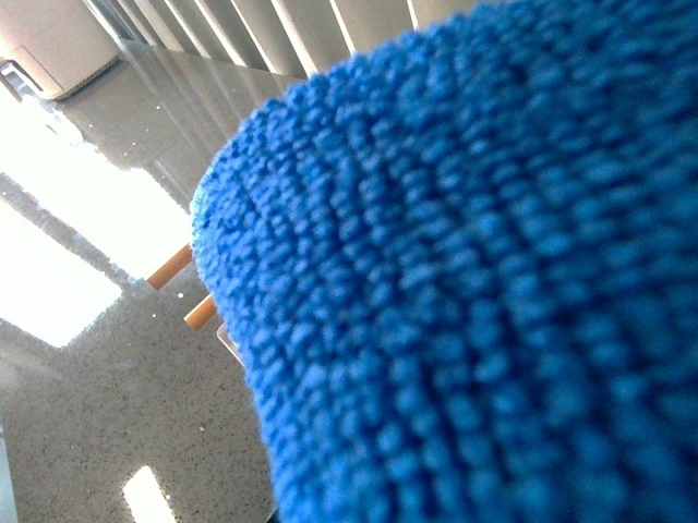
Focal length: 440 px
What's the range from the camera to the surface at 43,417?
A. 51 cm B. 168 cm C. 93 cm D. 28 cm
=> A
what's the real distance the surface at 101,459 to the surface at 272,495
A. 39 cm B. 21 cm
=> B
Which one is more distant from the lens: the surface at 101,459 or the surface at 441,192?
A. the surface at 441,192 B. the surface at 101,459
=> B
The surface at 647,260 further away than the surface at 272,495?
A. Yes B. No
=> B
If I'm looking through this camera, how far away is the surface at 293,231?
A. 8 cm B. 1 cm C. 4 cm D. 2 cm
=> A
what depth is the surface at 341,307 at
A. 7 cm B. 14 cm C. 29 cm
=> A
